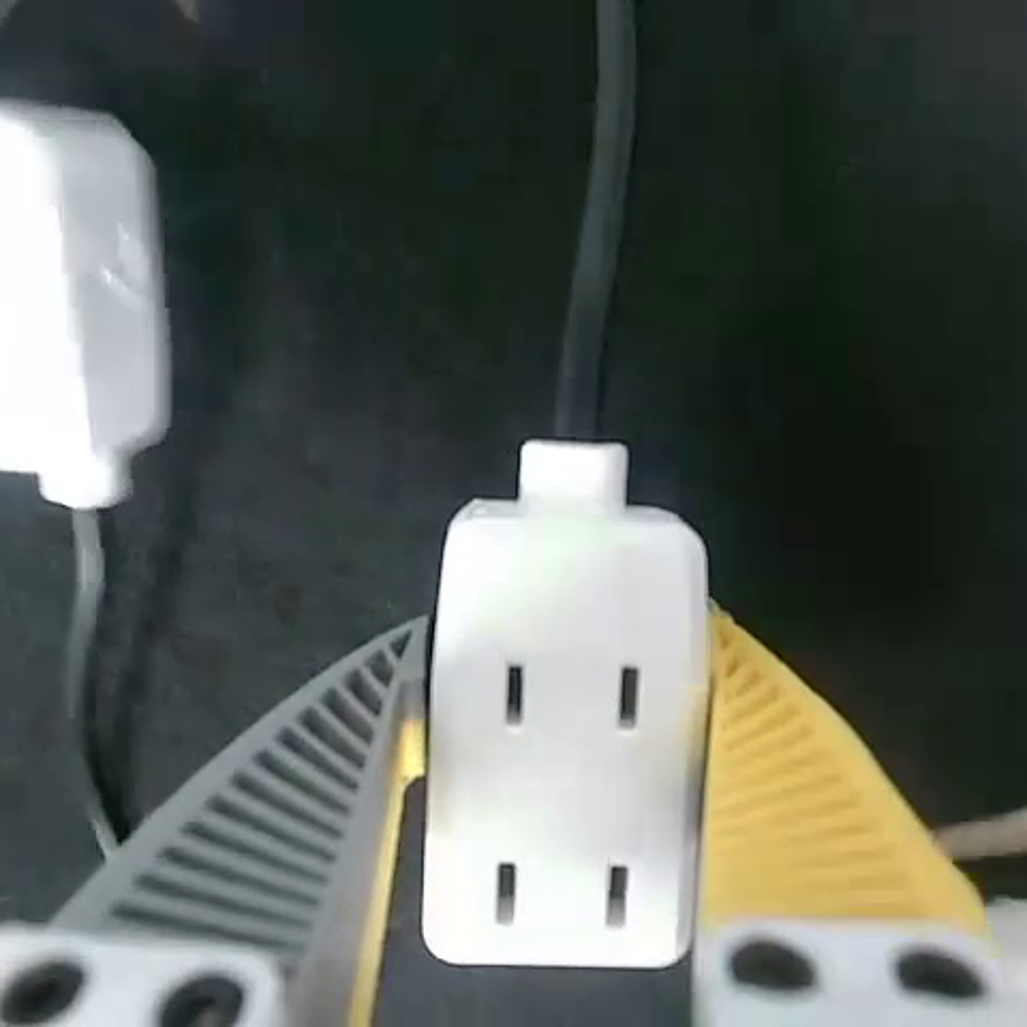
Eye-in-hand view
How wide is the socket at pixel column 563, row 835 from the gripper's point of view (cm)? 3.3 cm.
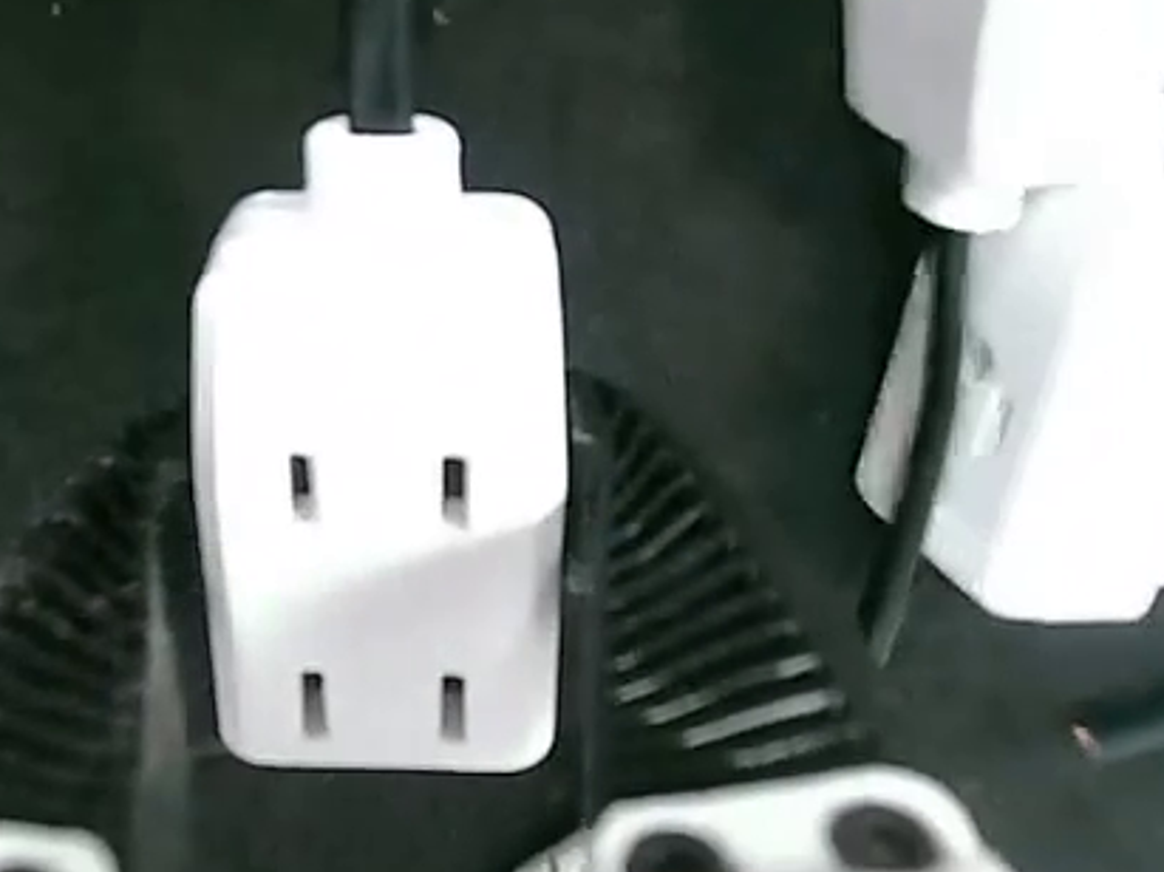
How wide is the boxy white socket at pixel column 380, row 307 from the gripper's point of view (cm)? 3.1 cm.
